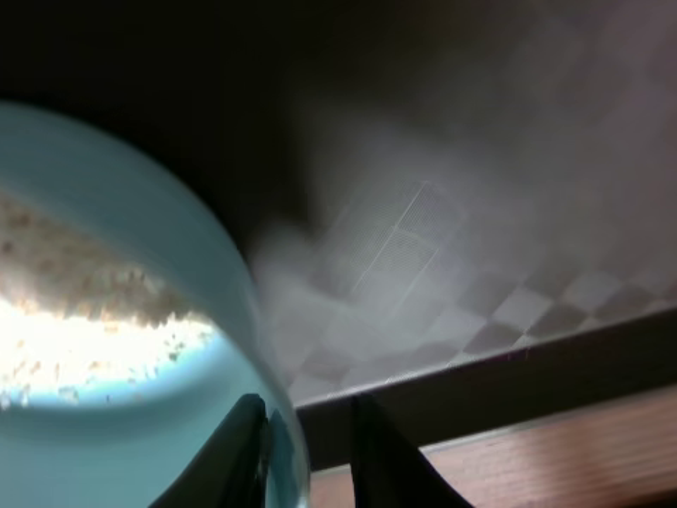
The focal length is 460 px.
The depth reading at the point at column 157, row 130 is 9 cm.
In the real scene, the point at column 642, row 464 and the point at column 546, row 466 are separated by 4 cm, point to point.
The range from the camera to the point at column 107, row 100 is 8 cm.
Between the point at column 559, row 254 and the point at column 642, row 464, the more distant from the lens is the point at column 642, row 464.
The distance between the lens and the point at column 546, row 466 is 17 cm.
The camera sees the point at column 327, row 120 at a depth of 9 cm.
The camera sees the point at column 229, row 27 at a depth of 8 cm.
